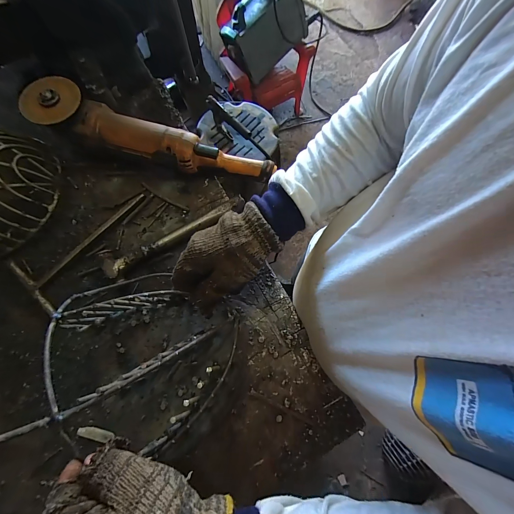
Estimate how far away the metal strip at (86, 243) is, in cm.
41.9
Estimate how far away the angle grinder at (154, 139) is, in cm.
40.8
